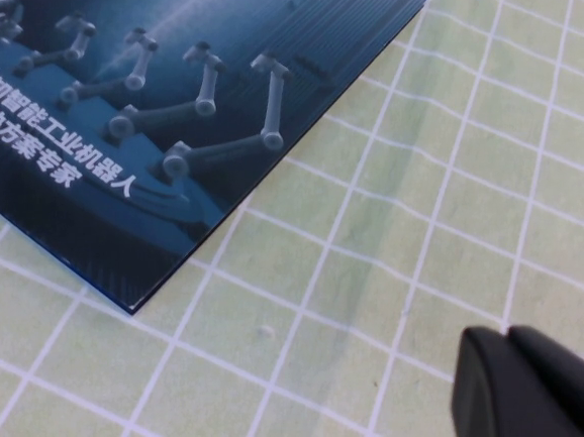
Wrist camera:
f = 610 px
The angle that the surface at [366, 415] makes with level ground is 0 deg.
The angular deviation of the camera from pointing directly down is 31 deg.
